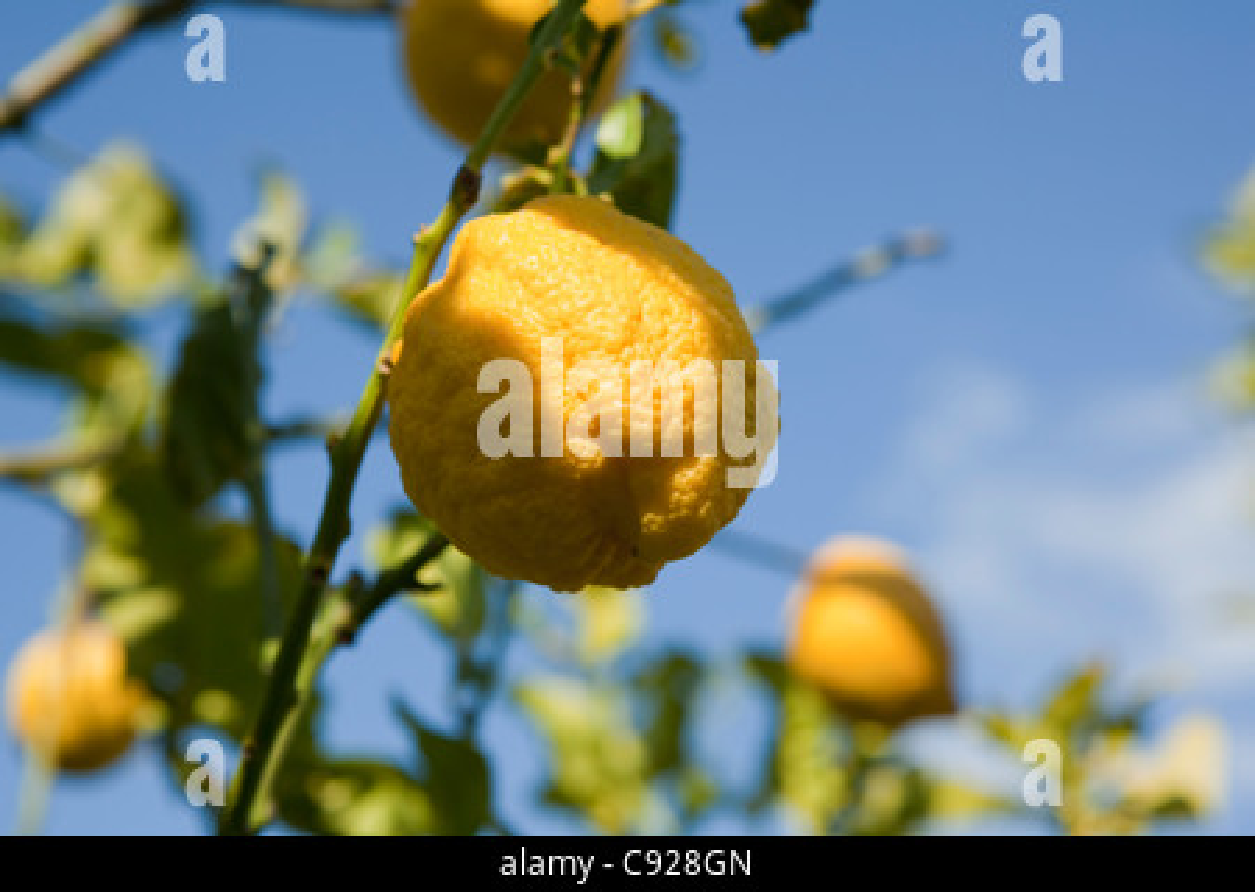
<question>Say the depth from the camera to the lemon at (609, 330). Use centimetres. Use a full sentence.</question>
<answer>Seen from the camera, the lemon at (609, 330) lies at a depth of 39.6 centimeters.</answer>
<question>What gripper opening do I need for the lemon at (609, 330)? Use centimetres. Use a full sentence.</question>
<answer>Edge to edge, the lemon at (609, 330) spans 7.5 centimeters.</answer>
